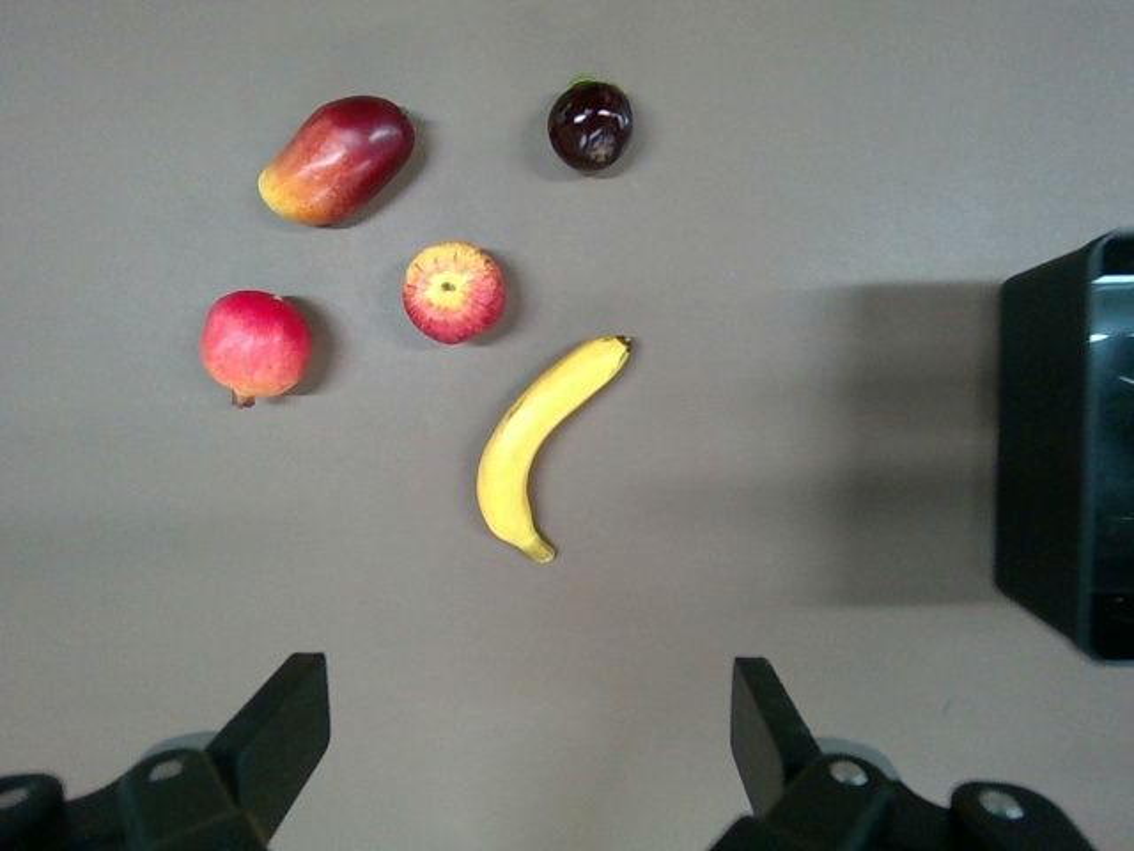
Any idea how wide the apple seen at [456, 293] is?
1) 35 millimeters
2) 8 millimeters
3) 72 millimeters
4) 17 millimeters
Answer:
3)
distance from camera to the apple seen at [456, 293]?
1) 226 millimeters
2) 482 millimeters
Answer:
2)
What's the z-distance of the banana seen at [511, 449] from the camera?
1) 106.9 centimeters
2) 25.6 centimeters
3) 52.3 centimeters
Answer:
3)
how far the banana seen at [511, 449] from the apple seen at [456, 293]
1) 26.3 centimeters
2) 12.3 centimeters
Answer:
2)
